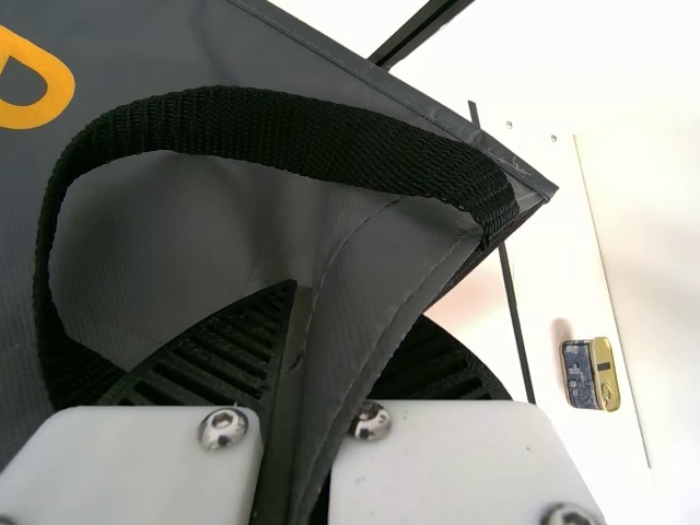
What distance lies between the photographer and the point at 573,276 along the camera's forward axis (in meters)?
0.677

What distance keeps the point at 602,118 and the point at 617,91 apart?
95 mm

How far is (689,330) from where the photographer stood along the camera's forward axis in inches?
25.44

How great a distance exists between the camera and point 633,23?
1.559 ft

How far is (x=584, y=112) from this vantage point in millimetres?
688

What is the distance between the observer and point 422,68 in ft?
1.665

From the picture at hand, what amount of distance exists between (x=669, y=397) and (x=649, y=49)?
1.719 ft

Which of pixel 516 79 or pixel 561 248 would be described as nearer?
pixel 516 79

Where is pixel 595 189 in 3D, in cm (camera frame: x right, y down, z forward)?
(43.7, -11.7, 75.3)

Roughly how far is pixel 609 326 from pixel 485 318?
0.339 meters

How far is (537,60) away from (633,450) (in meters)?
0.623

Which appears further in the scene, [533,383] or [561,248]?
[561,248]

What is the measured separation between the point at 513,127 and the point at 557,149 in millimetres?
128

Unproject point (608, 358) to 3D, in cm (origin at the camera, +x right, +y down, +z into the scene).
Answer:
(36.8, 14.6, 60.2)

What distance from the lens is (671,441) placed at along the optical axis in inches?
26.76

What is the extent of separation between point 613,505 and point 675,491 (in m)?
0.153

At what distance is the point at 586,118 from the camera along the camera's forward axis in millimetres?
712

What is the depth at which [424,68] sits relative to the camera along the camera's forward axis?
1.668 ft

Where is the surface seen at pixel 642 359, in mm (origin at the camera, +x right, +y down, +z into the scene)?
(488, 173, 704)

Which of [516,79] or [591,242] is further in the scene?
[591,242]

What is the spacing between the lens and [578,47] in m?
0.508
